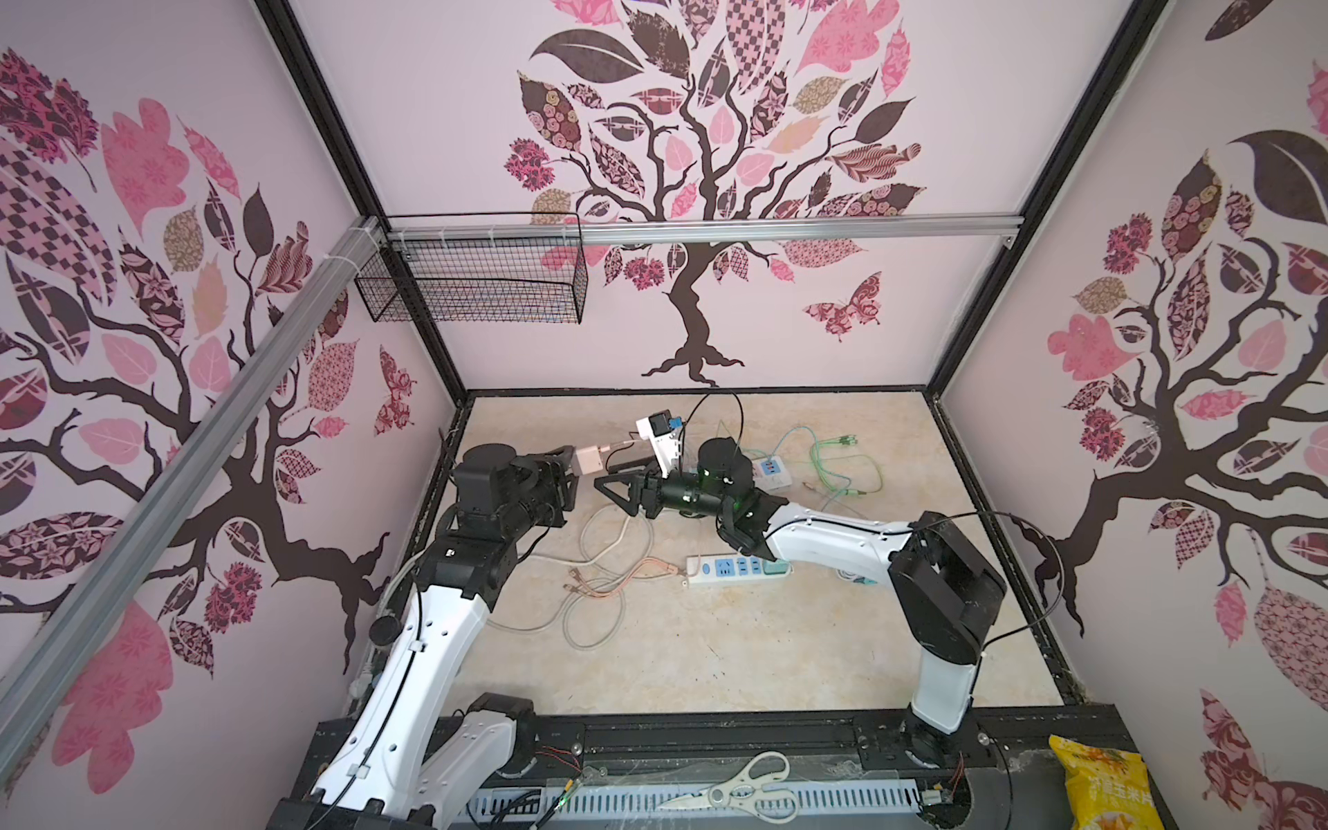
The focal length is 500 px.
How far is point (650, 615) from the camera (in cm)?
88.8
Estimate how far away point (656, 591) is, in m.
0.92
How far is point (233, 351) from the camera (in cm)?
63.9
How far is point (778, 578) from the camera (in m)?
0.91
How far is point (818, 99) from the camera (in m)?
0.80
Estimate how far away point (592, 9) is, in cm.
70.8
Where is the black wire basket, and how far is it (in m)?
(522, 268), 0.968 m
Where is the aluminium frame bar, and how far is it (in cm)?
(348, 256), 81.1 cm
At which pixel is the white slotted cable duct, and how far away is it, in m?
(602, 805), 0.712 m
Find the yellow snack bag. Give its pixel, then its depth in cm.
(1106, 788), 67.9 cm
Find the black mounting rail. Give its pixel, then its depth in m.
(853, 746), 0.760 m
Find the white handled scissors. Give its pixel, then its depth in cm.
(755, 786), 71.9 cm
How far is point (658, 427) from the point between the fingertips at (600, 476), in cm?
12.6
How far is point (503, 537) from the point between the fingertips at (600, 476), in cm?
22.6
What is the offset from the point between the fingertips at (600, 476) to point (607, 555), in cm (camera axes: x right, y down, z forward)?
-1.7, 16.4, 19.5
